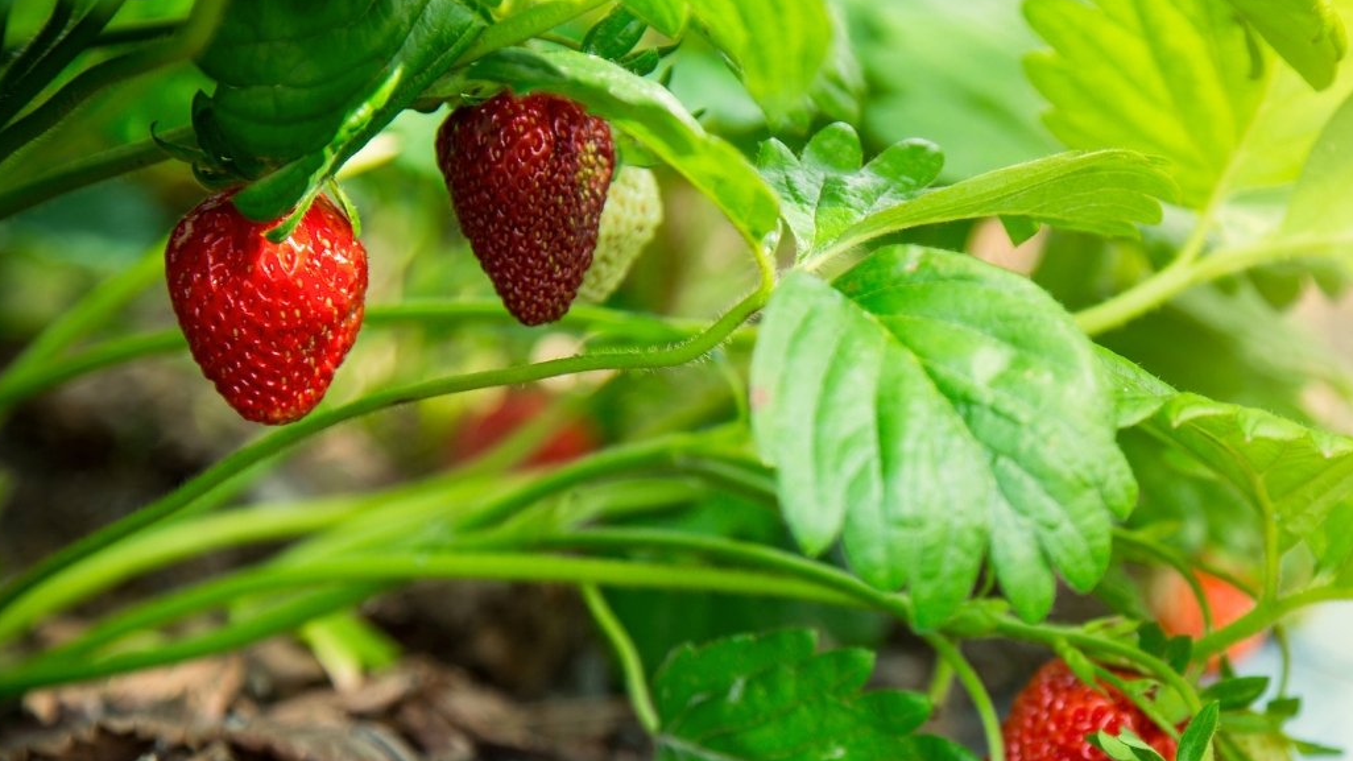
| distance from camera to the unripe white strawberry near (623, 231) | 331 mm |
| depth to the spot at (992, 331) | 275 mm |
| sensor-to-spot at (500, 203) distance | 299 mm |
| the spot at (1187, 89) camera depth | 352 mm |
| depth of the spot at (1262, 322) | 443 mm |
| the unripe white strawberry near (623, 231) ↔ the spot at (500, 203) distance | 34 mm |
